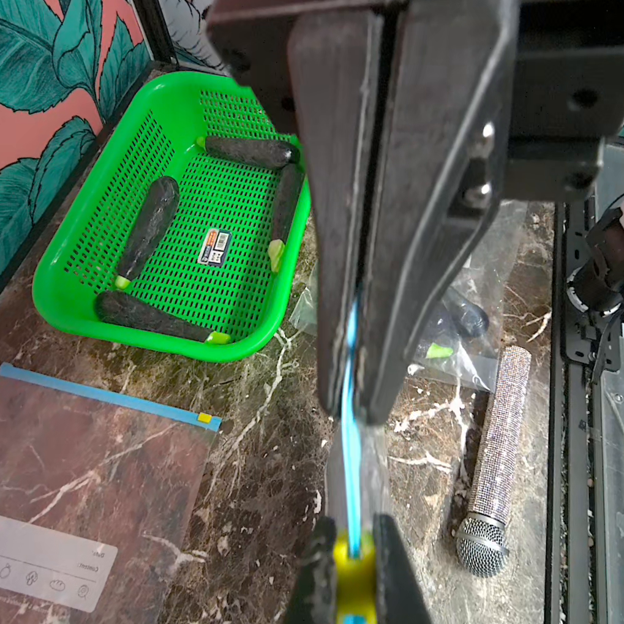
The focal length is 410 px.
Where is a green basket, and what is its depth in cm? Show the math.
Location: (231, 297)
Opposite edges: (81, 189), (301, 241)
Size in pixels = √((301 − 81)² + (241 − 189)²) = 226 px
Physical size ≈ 26.8 cm
Depth = focal length × physical size / size in pixels = 410 × 26.8 / 226 = 48.6 cm
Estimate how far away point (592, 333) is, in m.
0.531
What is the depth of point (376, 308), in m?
0.085
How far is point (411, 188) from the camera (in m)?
0.081
